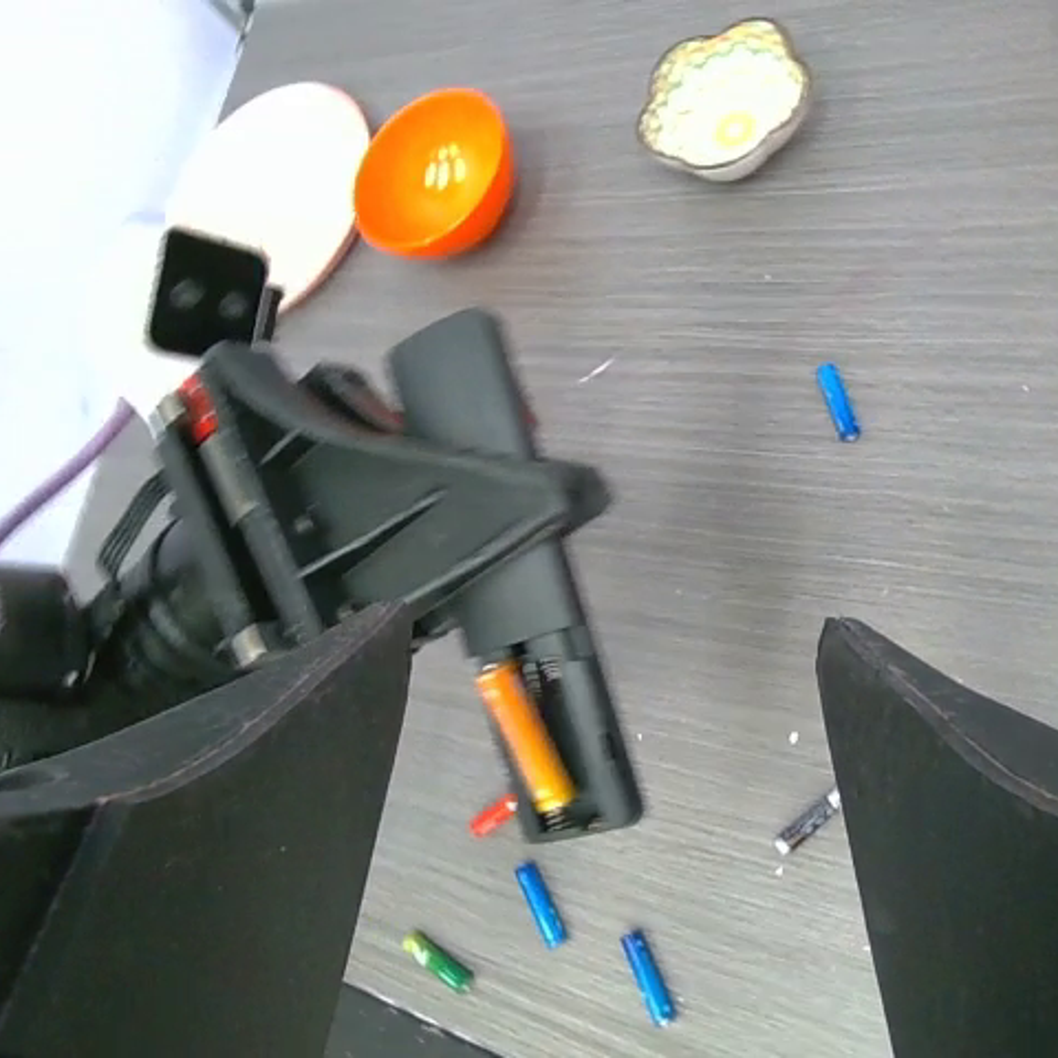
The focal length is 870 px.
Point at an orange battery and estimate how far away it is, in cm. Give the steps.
Pixel: (514, 710)
Edge pixels: (493, 666), (561, 814)
Apparent size = √((561 - 493)² + (814 - 666)²) = 163 px
True size ≈ 4.4 cm
Distance = focal length × true size / apparent size = 870 × 4.4 / 163 = 23.5 cm
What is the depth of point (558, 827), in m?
0.23
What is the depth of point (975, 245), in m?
0.44
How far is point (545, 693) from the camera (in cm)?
23.4
